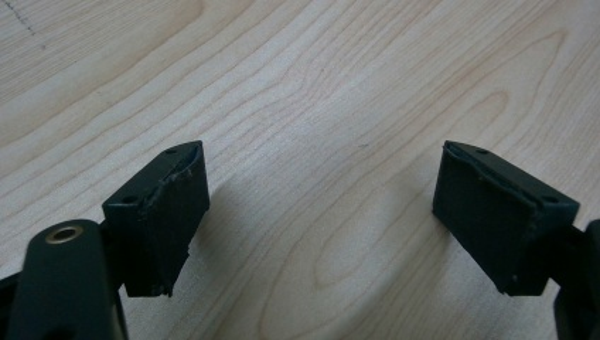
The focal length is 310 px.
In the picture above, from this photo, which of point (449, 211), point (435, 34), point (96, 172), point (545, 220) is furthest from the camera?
point (435, 34)

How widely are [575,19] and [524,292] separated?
0.468 feet

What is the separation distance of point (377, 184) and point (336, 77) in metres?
0.048

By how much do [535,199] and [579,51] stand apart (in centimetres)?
11.7

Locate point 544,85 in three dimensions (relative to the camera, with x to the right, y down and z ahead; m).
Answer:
(0.099, -0.034, 0.124)

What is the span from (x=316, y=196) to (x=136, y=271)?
0.190ft

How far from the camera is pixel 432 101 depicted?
12.0 centimetres

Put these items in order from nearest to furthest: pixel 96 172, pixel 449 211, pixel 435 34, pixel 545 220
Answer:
pixel 545 220
pixel 449 211
pixel 96 172
pixel 435 34

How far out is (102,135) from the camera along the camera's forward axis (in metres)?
0.114

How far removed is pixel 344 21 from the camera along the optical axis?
13.8cm

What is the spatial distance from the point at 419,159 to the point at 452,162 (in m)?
0.029

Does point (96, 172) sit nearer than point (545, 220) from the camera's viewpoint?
No

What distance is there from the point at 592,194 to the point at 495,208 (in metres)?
0.067

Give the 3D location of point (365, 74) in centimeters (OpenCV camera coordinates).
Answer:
(2.7, -3.9, 12.6)

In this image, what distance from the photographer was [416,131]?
0.376 feet

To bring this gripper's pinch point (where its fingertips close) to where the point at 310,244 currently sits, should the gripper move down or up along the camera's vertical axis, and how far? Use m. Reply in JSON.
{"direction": "down", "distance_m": 0.022}

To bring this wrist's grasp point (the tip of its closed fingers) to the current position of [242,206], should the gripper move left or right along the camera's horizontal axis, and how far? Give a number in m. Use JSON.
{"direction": "left", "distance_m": 0.029}

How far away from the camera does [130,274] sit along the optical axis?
65mm

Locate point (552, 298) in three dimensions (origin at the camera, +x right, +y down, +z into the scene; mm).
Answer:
(73, 37, 88)

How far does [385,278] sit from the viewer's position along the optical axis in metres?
0.094

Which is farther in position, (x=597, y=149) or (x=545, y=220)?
(x=597, y=149)

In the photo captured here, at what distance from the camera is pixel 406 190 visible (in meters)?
0.105

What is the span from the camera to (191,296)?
3.60 inches

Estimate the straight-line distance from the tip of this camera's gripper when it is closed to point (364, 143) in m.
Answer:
0.018

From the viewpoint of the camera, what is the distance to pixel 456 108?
11.9 centimetres

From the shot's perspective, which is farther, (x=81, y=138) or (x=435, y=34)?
(x=435, y=34)

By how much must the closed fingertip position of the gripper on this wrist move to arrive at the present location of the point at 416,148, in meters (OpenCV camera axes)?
(0.033, -0.010, 0.000)
